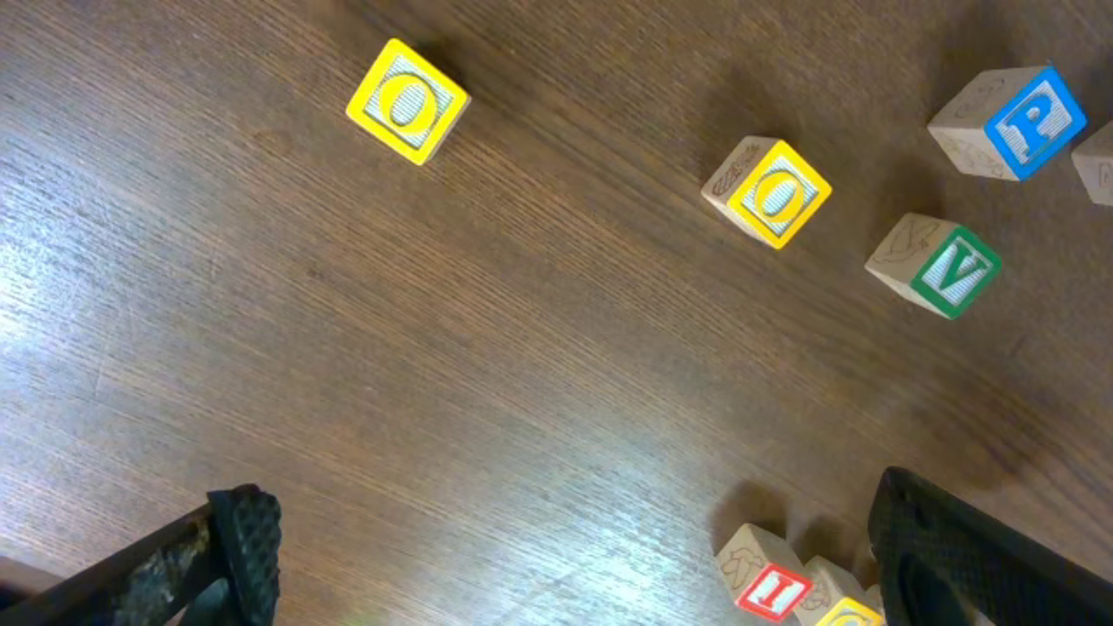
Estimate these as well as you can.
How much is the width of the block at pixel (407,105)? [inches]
1.2 inches

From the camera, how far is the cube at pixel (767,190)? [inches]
8.3 inches

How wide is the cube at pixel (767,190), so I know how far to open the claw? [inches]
1.6 inches

